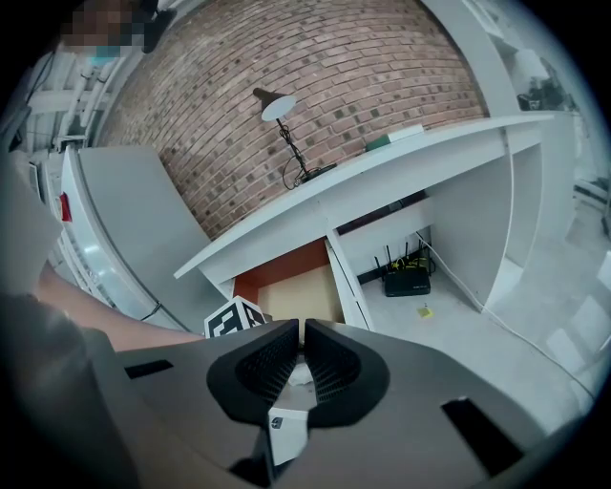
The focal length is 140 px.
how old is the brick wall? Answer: i can't tell the wall's age from a photo.
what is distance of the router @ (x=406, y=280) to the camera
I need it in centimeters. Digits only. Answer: 69.2
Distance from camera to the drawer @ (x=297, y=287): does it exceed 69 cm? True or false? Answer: false
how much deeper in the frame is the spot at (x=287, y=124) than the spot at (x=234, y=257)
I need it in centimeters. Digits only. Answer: 28.5
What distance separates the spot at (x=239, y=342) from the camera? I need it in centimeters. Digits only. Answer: 6.5
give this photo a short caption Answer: gripper facing a white desk by a brick wall
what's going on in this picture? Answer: a wide, tilted view past a dark gripper shows a white desk with an open drawer, a lamp on top and a black router below, against a brick wall.
